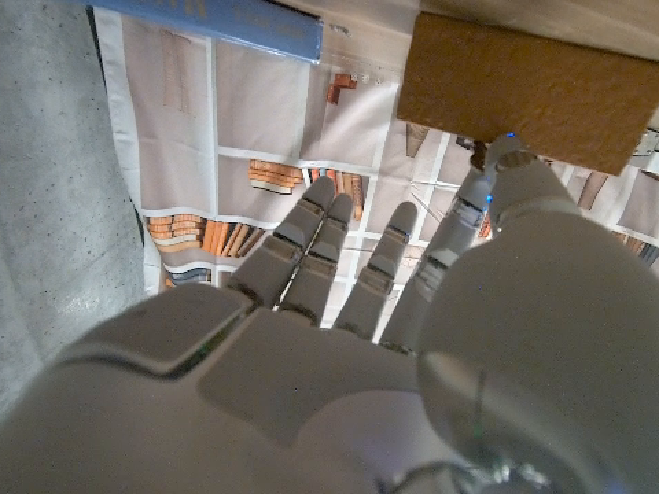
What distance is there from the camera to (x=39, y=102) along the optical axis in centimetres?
64.2

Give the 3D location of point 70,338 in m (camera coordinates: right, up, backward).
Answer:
(-0.585, -0.196, -0.783)

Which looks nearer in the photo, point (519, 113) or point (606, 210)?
point (519, 113)

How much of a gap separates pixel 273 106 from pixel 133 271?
0.69 meters

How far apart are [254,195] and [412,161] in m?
0.39

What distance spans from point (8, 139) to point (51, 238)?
7.41 inches

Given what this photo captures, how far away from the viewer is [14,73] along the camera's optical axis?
592 mm

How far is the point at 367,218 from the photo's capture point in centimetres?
79.1

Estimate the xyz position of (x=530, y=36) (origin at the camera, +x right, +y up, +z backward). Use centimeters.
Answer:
(7.8, 7.6, -11.2)

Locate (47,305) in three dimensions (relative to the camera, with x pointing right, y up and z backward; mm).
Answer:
(-570, -113, -708)

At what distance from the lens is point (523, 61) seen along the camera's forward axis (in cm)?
11.4

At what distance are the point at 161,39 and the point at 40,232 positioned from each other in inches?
16.32

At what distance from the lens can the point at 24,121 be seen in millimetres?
617

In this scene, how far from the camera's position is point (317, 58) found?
200 mm

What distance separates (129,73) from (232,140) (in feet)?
0.66

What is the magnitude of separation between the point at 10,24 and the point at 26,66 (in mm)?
56

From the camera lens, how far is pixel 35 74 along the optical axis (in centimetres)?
62.9

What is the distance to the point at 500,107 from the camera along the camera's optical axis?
12.0 centimetres

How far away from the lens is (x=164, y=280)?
86.4 centimetres

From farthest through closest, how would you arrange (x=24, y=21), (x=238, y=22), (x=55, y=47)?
(x=55, y=47) > (x=24, y=21) > (x=238, y=22)

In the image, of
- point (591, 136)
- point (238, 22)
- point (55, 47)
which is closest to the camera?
point (591, 136)

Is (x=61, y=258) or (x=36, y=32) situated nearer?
(x=36, y=32)
